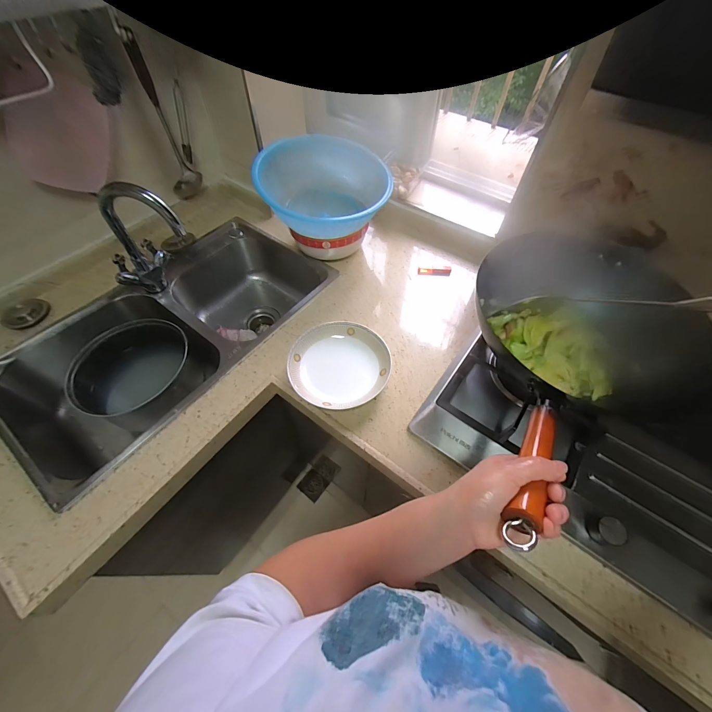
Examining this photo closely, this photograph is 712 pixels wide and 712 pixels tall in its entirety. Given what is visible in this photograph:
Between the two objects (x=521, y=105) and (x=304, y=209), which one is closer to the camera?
(x=304, y=209)

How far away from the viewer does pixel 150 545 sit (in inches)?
26.96

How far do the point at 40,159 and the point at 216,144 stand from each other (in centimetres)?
44.3

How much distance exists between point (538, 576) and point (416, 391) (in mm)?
321

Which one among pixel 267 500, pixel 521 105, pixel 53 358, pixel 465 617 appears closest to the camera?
pixel 465 617

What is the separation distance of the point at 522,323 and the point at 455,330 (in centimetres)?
21.4

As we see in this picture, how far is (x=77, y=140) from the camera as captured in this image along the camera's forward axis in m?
0.658

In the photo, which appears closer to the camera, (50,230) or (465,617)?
(465,617)

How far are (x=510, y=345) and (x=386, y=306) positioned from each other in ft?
1.058

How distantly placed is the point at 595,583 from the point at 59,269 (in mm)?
1289

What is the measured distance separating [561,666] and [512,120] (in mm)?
1860

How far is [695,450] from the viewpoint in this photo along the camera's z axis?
0.538 metres

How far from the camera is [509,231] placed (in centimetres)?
72.9

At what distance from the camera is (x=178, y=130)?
817 millimetres

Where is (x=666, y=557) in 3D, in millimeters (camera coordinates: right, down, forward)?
(443, 288, 449)

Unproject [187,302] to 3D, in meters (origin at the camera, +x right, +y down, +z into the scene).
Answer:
(-0.443, -0.140, 0.830)

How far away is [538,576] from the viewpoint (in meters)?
0.437

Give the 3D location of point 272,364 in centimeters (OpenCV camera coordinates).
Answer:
(-16.7, 1.6, 63.4)

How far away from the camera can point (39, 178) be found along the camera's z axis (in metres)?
0.613

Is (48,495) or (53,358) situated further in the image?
(53,358)

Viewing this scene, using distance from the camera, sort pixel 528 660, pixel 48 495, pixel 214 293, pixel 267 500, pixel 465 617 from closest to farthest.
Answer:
pixel 528 660 → pixel 465 617 → pixel 48 495 → pixel 214 293 → pixel 267 500

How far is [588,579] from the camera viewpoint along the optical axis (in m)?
0.436

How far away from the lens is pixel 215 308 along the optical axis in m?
0.925
